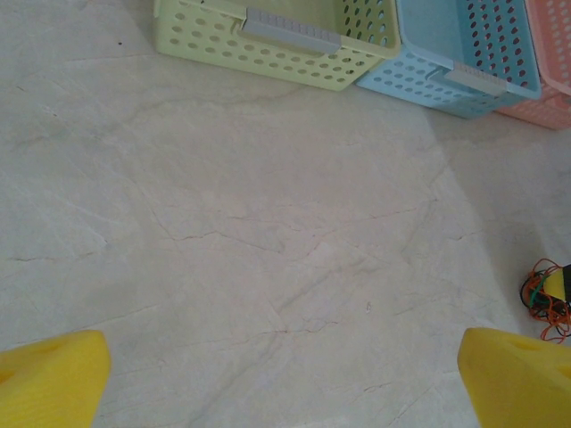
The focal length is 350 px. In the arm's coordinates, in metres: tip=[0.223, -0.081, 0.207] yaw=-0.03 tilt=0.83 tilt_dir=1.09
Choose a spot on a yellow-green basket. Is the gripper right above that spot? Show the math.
Yellow-green basket: at (322, 44)
Spot straight below the gripper: (171, 325)
Offset right in the image ≈ 0.085 m
Offset up in the image ≈ 0.210 m
Image right, in the arm's axes = (cos(yaw), sin(yaw)) = (cos(-0.03), sin(-0.03)) = (1.000, -0.030)
Image up, in the arm's axes = (-sin(yaw), cos(yaw)) = (0.030, 1.000)
Move = offset right × image right + offset up × image up = 0.085 × (1.000, -0.030) + 0.210 × (0.030, 1.000) = (0.091, 0.207) m
Target = tip + move = (0.223, -0.081) + (0.091, 0.207) = (0.314, 0.126) m
Distance to move = √(0.091² + 0.207²) = 0.226 m
Lined up (within 0.02 m)? 0.226 ≥ 0.02, so no
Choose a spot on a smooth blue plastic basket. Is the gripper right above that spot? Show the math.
Smooth blue plastic basket: at (462, 67)
Spot straight below the gripper: (171, 325)
Offset right in the image ≈ 0.238 m
Offset up in the image ≈ 0.234 m
Image right, in the arm's axes = (cos(yaw), sin(yaw)) = (cos(-0.03), sin(-0.03)) = (1.000, -0.030)
Image up, in the arm's axes = (-sin(yaw), cos(yaw)) = (0.030, 1.000)
Move = offset right × image right + offset up × image up = 0.238 × (1.000, -0.030) + 0.234 × (0.030, 1.000) = (0.245, 0.227) m
Target = tip + move = (0.223, -0.081) + (0.245, 0.227) = (0.468, 0.146) m
Distance to move = √(0.245² + 0.227²) = 0.334 m
Lined up (within 0.02 m)? 0.334 ≥ 0.02, so no
